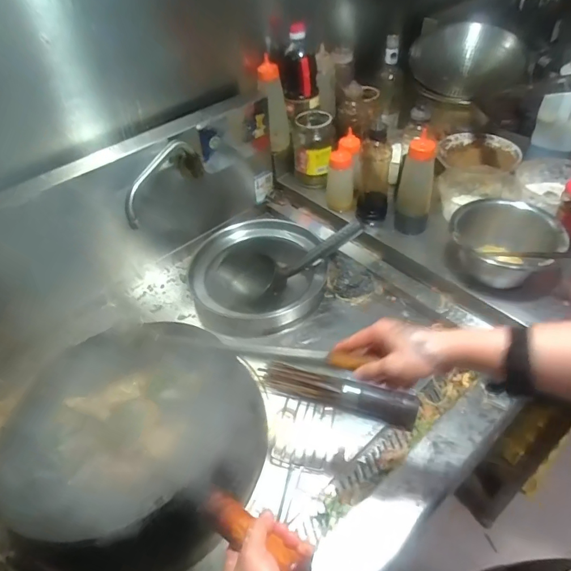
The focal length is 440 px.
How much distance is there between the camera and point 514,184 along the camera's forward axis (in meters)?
0.95

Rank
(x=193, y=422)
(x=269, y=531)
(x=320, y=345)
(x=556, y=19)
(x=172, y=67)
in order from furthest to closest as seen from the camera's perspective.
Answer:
(x=556, y=19)
(x=172, y=67)
(x=320, y=345)
(x=193, y=422)
(x=269, y=531)

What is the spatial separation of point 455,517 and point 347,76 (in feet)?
4.41

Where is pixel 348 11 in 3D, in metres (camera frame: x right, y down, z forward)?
(0.235, -1.028, 1.627)

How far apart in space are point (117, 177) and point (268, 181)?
0.37 m

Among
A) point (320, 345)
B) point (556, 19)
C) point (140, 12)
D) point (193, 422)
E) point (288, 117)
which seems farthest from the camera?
point (556, 19)

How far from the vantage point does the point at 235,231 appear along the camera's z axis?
3.415 ft

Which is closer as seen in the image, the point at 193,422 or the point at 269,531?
the point at 269,531

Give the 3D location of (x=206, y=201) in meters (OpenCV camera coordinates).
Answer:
(-0.201, -0.214, 1.111)

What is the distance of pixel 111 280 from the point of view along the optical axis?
3.299 ft

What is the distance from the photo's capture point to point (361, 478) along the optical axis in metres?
0.70

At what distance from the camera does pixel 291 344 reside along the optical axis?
2.995 ft

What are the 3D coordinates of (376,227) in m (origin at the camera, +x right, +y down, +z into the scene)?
(0.205, -0.131, 0.982)

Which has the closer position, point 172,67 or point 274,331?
point 274,331

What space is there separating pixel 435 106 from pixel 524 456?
94.0 centimetres

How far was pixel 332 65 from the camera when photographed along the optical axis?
1.13m

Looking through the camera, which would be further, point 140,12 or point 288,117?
point 140,12

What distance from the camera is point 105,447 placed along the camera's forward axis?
67.2 cm

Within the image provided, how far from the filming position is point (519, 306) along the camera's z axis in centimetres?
79.9

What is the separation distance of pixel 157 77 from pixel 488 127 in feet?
3.37

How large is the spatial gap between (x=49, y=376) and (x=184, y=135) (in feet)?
1.73

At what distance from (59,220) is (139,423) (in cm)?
47.1

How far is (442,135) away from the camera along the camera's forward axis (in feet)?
3.93
